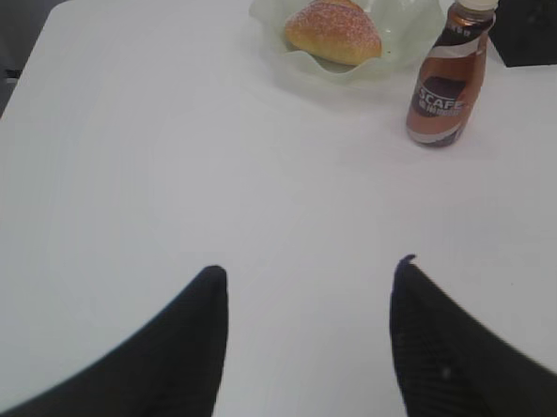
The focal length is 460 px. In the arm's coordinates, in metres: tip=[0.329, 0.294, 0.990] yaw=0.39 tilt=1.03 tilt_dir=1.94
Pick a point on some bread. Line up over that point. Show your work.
Bread: pixel (332, 27)
Spot straight below the gripper: below the picture
Offset right in the picture ≈ 0.037 m
Offset up in the picture ≈ 0.377 m
Picture right, in the arm's axes = (cos(yaw), sin(yaw)) = (cos(0.39), sin(0.39)) = (0.925, 0.380)
Picture up, in the arm's axes = (-sin(yaw), cos(yaw)) = (-0.380, 0.925)
Move = offset right × picture right + offset up × picture up = 0.037 × (0.925, 0.380) + 0.377 × (-0.380, 0.925) = (-0.109, 0.363) m
Goal = tip + move = (0.329, 0.294) + (-0.109, 0.363) = (0.220, 0.657) m
Distance to move = √((-0.109)² + 0.363²) = 0.379 m
Already lined up (within 0.02 m)? 0.379 ≥ 0.02, so no
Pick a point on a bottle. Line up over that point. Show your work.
Bottle: pixel (452, 71)
Spot straight below the gripper: below the picture
Offset right in the picture ≈ 0.128 m
Offset up in the picture ≈ 0.260 m
Picture right, in the arm's axes = (cos(yaw), sin(yaw)) = (cos(0.39), sin(0.39)) = (0.925, 0.380)
Picture up, in the arm's axes = (-sin(yaw), cos(yaw)) = (-0.380, 0.925)
Move = offset right × picture right + offset up × picture up = 0.128 × (0.925, 0.380) + 0.260 × (-0.380, 0.925) = (0.020, 0.289) m
Goal = tip + move = (0.329, 0.294) + (0.020, 0.289) = (0.349, 0.583) m
Distance to move = √(0.020² + 0.289²) = 0.290 m
Already lined up (within 0.02 m)? 0.290 ≥ 0.02, so no
